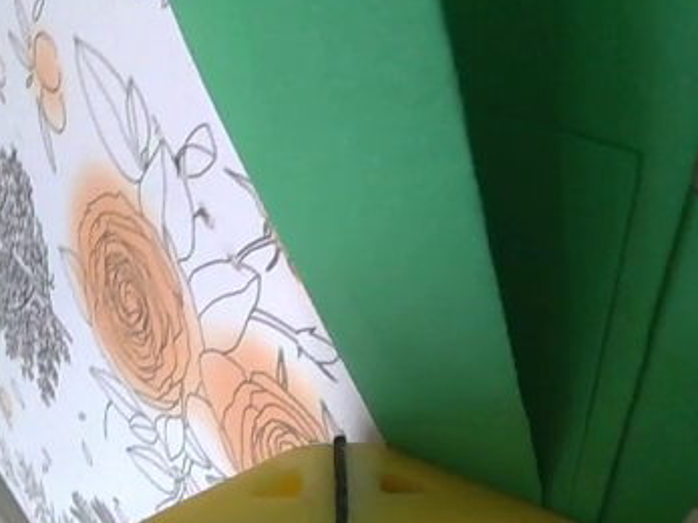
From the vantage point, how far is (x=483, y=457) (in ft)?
0.263

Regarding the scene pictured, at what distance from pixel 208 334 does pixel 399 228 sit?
50 millimetres

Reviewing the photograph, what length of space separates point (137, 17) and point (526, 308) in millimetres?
70

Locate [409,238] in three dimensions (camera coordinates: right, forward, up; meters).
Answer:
(0.006, 0.077, 0.002)

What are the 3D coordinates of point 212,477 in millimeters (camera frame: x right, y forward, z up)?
(-22, 130, -35)

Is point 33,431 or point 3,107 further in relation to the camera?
point 33,431

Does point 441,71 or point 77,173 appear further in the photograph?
point 77,173

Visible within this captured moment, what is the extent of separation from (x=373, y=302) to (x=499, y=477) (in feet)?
0.070

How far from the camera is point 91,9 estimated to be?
0.380 feet

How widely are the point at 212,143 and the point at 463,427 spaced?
4.8 centimetres

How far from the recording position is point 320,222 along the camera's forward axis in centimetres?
8.7

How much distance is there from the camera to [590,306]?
0.065 meters

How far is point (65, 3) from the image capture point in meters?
0.122

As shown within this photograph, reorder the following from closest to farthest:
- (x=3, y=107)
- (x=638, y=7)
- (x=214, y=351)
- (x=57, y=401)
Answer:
(x=638, y=7) < (x=214, y=351) < (x=3, y=107) < (x=57, y=401)

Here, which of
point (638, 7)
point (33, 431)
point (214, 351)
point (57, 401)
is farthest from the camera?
point (33, 431)

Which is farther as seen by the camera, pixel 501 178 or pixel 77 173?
pixel 77 173

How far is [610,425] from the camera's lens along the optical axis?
68 millimetres

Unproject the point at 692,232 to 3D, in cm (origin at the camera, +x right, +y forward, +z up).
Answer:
(2.5, 5.7, 0.2)

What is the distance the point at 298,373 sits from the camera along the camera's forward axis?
0.102 metres

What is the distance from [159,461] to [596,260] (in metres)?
0.104

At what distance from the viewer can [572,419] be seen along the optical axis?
0.231 feet

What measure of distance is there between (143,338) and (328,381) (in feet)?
0.162

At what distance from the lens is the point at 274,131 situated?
8.7cm
